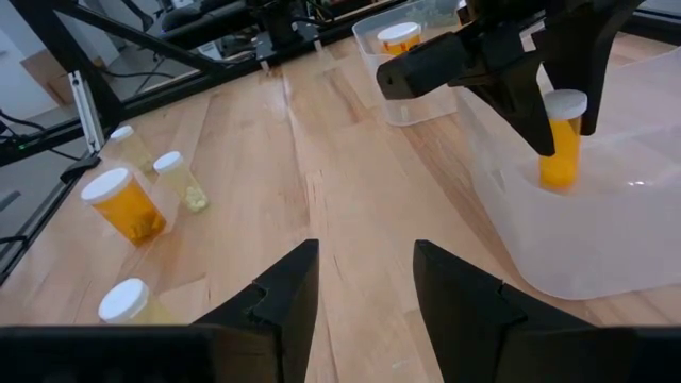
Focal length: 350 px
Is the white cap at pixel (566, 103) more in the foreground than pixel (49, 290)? yes
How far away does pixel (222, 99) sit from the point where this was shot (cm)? 60.0
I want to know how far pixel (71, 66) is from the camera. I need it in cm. 59.0
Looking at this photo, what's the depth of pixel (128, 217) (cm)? 32.3
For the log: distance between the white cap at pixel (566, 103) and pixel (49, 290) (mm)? 456
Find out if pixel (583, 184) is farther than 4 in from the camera yes
